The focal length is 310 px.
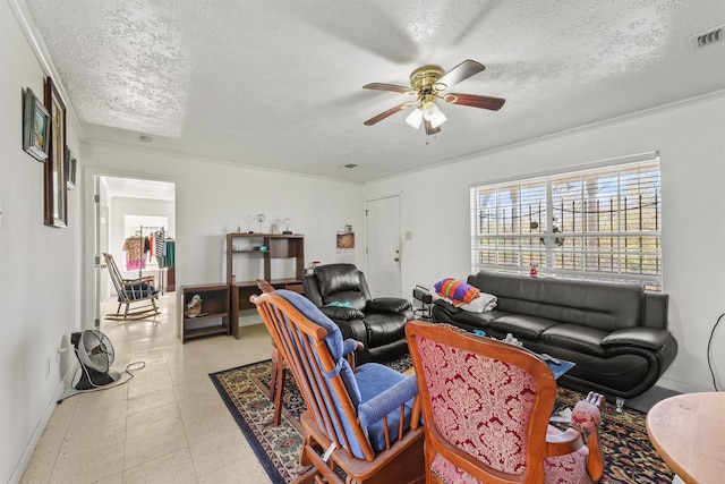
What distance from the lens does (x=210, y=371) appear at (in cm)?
304

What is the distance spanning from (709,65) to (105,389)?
535 cm

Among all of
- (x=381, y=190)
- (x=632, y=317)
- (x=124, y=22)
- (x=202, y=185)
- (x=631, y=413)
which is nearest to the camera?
(x=124, y=22)

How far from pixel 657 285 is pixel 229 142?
4.80 metres

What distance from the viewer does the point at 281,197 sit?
5.19 m

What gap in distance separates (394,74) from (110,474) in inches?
121

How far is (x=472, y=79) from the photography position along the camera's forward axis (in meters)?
2.37

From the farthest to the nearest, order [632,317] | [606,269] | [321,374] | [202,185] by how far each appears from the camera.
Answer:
[202,185], [606,269], [632,317], [321,374]

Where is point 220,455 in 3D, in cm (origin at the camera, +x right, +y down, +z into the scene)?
(-85, 128, 183)

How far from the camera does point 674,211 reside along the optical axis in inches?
109

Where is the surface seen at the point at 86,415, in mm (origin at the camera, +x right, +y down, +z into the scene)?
(-2027, 1274, 2246)

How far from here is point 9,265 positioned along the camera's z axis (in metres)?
1.55

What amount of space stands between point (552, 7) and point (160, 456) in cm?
338

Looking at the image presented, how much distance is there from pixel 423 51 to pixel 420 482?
7.88ft

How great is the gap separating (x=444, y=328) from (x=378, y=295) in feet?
16.2

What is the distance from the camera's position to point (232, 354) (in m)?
3.52

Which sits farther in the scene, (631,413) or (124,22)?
(631,413)

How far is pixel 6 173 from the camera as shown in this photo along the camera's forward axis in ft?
4.98

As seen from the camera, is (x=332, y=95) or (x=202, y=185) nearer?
(x=332, y=95)

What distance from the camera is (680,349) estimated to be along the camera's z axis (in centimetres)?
269

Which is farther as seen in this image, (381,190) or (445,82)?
(381,190)

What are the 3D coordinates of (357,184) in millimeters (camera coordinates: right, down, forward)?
(-104, -1175, 6215)

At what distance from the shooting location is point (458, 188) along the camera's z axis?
453cm
